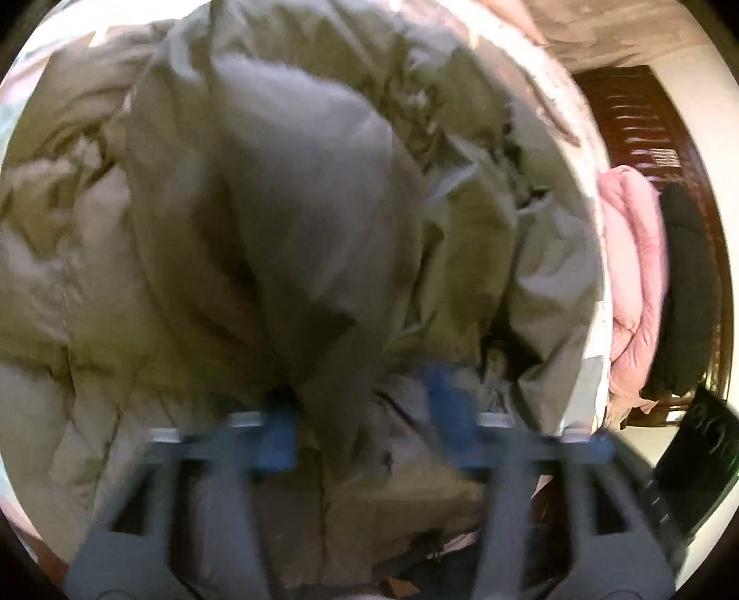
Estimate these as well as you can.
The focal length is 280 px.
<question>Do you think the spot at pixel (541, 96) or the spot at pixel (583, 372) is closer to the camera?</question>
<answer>the spot at pixel (583, 372)</answer>
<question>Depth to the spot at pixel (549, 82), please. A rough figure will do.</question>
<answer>Estimated at 72 cm.</answer>
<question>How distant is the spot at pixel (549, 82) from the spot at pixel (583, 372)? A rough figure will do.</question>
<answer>Just about 108 cm.</answer>
